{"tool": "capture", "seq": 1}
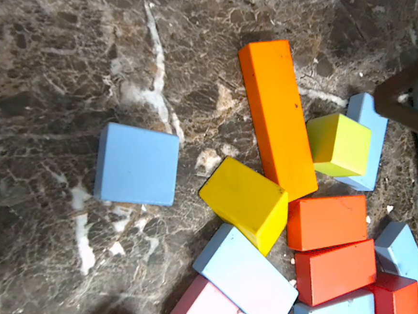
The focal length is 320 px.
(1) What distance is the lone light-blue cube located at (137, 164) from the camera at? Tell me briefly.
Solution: The depth is 13.9cm.
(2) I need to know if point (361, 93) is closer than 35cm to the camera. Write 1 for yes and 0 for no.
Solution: 1
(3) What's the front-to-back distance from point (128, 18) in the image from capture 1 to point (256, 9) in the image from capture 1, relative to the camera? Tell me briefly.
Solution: Looks like 3.1cm.
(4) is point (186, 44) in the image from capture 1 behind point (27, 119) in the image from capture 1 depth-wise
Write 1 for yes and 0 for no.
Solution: 1
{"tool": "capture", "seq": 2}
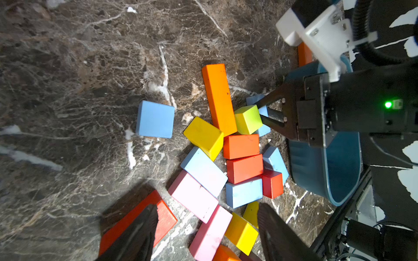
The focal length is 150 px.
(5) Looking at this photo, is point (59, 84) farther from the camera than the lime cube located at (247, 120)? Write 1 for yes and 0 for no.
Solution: 0
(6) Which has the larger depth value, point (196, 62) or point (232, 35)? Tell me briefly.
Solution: Point (232, 35).
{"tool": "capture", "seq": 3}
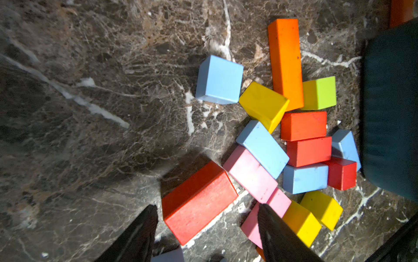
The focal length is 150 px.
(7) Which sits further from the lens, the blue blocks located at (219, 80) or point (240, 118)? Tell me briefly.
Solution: I think point (240, 118).
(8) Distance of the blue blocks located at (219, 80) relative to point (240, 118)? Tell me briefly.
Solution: Somewhere around 5.8cm.
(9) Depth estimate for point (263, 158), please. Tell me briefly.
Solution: Depth: 15.2cm.
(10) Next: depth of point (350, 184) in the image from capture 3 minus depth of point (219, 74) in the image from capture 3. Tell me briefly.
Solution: Point (350, 184) in the image from capture 3 sits 6.8cm further back.
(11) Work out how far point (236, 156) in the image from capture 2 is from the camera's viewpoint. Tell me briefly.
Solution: About 20.2cm.
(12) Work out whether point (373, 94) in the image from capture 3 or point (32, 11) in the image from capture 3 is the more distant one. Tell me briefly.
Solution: Point (373, 94) in the image from capture 3 lies farther out.
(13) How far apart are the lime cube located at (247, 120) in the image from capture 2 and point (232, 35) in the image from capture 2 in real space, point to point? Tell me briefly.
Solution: Straight line: 12.6cm.
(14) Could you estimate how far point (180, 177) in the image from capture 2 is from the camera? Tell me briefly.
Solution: 16.8cm from the camera.
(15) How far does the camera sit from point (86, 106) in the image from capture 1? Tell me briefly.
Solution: Close to 16.2cm.
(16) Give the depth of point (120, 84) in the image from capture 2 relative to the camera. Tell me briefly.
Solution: 14.6cm or so.
